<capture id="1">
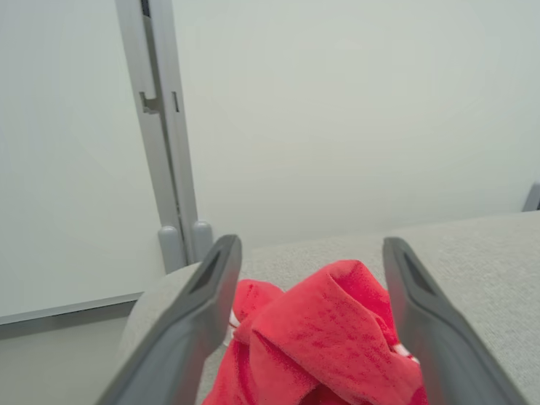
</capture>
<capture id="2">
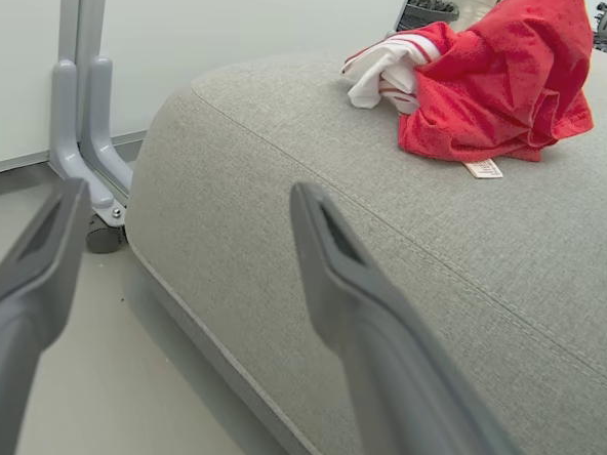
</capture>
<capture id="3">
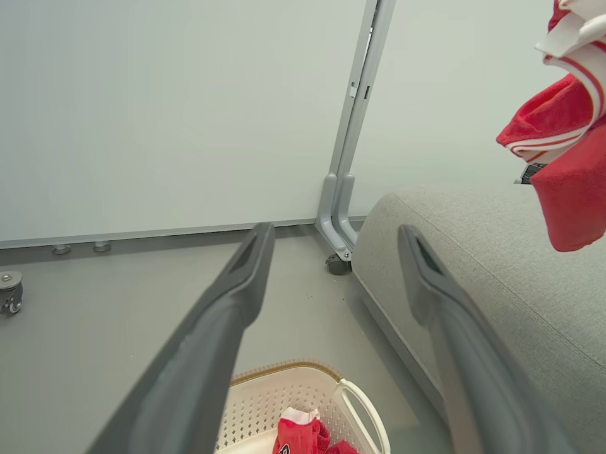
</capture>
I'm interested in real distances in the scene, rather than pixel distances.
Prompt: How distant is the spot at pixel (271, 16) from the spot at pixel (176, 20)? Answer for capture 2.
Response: 0.257 metres

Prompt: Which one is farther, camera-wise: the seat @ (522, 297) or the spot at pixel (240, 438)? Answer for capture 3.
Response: The spot at pixel (240, 438)

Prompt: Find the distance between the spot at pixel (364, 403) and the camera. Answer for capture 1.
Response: 0.202 metres

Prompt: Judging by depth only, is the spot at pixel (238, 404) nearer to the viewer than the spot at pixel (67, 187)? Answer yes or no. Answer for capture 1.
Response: Yes

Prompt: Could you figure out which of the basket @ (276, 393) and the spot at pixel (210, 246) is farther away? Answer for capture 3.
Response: The spot at pixel (210, 246)

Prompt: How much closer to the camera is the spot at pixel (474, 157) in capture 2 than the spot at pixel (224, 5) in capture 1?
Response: 0.148 metres

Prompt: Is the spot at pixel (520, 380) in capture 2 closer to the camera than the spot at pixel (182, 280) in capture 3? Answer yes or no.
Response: Yes

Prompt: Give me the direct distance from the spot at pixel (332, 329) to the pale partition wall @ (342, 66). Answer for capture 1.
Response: 0.619 metres

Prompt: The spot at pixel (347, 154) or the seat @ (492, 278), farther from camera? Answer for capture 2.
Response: The spot at pixel (347, 154)

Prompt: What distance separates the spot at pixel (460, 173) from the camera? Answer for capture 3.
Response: 1.154 metres

